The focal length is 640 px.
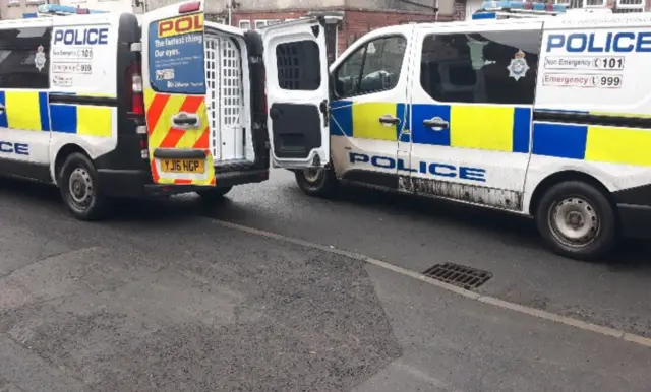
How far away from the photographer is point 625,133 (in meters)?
4.90

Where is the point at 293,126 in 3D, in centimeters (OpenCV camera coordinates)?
(-34, -74, 677)

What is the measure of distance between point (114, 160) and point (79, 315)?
2.08 meters

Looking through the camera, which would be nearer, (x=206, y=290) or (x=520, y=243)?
(x=206, y=290)

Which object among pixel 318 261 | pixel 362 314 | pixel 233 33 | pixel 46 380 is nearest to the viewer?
pixel 46 380

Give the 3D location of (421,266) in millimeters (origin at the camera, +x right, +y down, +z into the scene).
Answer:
(783, 576, 5195)

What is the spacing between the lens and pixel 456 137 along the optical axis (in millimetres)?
5926

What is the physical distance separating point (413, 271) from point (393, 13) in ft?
57.7

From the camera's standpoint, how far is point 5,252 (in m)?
5.40

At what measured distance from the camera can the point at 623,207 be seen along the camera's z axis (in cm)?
496

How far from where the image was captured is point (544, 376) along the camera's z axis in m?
3.42

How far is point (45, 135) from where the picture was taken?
21.3ft

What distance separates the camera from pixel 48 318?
4.14 meters

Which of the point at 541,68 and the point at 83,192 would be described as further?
the point at 83,192

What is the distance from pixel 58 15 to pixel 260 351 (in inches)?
184

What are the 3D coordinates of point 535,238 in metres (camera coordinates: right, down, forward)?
(1.95, 0.39, 5.93)

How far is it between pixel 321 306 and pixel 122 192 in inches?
102

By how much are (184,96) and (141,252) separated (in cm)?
139

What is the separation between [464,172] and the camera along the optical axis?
19.5ft

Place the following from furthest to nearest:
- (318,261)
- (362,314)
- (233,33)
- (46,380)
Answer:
(233,33), (318,261), (362,314), (46,380)

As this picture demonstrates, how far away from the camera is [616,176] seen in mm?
4969

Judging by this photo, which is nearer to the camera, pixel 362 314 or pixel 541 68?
pixel 362 314

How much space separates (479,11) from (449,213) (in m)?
2.08
